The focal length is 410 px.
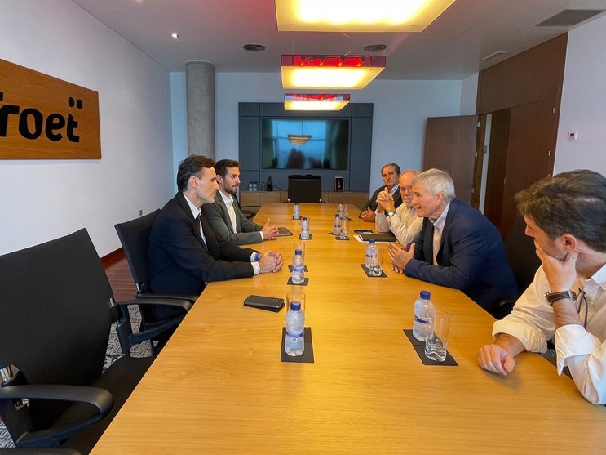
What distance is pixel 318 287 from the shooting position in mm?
1874

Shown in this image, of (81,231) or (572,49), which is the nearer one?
(81,231)

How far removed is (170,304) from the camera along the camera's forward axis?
1.81 meters

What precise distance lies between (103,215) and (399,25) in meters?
4.18

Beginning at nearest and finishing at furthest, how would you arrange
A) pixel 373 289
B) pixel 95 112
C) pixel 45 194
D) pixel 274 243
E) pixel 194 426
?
pixel 194 426 → pixel 373 289 → pixel 274 243 → pixel 45 194 → pixel 95 112

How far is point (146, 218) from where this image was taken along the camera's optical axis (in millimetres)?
2268

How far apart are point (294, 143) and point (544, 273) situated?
647 cm

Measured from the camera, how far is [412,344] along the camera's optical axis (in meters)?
1.33

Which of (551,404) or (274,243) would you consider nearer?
(551,404)

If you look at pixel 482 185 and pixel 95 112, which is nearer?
pixel 95 112

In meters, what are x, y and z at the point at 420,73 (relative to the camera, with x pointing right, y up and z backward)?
(2.01, 2.66, -7.11)

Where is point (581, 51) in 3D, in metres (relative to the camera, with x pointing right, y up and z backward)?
(3.13, 1.98, -4.75)

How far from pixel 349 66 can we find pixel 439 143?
5.32 metres

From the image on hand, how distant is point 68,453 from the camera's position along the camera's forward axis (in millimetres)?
865

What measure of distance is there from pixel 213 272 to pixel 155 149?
507 cm

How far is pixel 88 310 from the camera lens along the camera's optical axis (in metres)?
1.46

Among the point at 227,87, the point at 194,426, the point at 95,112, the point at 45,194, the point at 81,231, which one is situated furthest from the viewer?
the point at 227,87

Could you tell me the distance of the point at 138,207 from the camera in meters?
5.83

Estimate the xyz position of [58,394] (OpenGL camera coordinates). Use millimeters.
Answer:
(-664, -453, -1065)

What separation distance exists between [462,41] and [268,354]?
17.5 ft

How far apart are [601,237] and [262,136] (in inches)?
264

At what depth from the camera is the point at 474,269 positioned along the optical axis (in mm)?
1985

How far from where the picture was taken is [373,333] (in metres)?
1.40
